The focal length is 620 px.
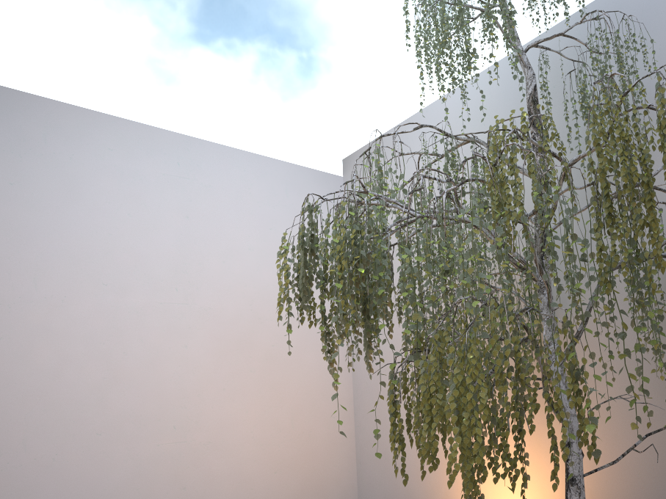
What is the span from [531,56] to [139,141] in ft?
8.49

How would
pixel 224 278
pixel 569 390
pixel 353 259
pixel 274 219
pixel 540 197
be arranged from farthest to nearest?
pixel 274 219
pixel 224 278
pixel 353 259
pixel 540 197
pixel 569 390

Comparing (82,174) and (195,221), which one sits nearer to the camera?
(82,174)

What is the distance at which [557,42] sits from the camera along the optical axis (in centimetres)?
366

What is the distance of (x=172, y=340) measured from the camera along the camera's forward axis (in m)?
4.25

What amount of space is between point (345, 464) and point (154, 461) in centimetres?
135

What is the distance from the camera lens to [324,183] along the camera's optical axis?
528 cm

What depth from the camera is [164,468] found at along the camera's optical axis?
399cm

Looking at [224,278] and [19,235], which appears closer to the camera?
[19,235]

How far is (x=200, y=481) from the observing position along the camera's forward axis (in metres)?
4.08

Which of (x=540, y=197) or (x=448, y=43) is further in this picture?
(x=448, y=43)

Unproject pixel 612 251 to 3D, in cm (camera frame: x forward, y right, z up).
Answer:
(191, 91, 0)

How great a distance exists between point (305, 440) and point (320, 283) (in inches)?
90.6

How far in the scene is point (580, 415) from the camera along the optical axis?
1717 millimetres

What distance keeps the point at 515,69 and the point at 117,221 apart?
9.06ft

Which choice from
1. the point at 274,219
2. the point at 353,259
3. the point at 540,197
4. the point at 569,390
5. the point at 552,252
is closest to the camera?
the point at 569,390

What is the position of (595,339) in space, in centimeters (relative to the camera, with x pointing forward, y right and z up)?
(310, 140, -48)

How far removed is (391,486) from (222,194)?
242 cm

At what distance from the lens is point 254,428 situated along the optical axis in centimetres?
436

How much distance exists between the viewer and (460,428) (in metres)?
1.72

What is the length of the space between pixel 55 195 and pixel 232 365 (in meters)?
1.45

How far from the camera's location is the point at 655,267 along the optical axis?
273 cm

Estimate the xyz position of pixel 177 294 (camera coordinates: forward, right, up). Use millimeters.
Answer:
(4352, -968, -301)
